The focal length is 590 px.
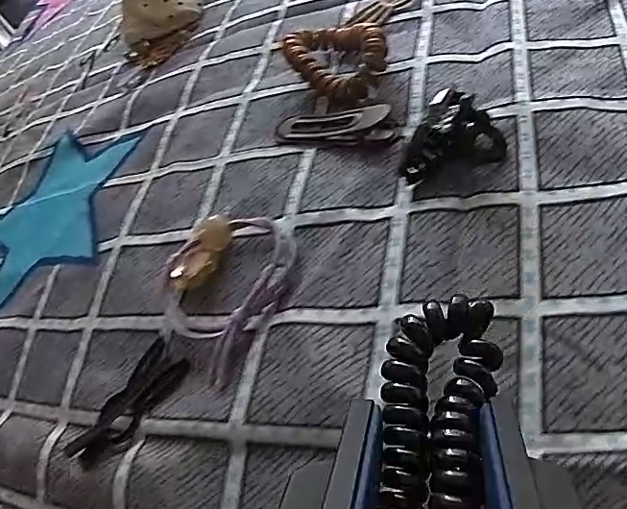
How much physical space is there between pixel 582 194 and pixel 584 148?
0.061ft

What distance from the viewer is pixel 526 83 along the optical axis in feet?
0.668

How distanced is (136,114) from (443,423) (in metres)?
0.263

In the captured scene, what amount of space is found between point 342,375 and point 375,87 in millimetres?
125

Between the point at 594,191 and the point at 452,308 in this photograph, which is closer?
the point at 452,308

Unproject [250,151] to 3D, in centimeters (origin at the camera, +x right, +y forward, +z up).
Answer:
(-2.8, 24.9, 4.4)

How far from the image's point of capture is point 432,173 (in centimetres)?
19.9

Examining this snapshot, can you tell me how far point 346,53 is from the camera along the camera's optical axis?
10.11 inches

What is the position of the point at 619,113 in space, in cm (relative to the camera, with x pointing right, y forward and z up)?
(10.4, 18.0, 5.0)

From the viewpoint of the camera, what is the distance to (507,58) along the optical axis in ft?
0.705

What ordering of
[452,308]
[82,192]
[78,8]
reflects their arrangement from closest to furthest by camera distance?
[452,308], [82,192], [78,8]

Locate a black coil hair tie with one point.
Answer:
(432, 460)

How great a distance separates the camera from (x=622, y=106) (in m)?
0.182

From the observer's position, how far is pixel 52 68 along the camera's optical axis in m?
0.447

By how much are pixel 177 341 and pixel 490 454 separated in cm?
13.4

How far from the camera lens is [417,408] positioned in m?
0.120

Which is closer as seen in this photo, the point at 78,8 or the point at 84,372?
the point at 84,372

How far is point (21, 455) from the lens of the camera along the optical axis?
21.0 centimetres
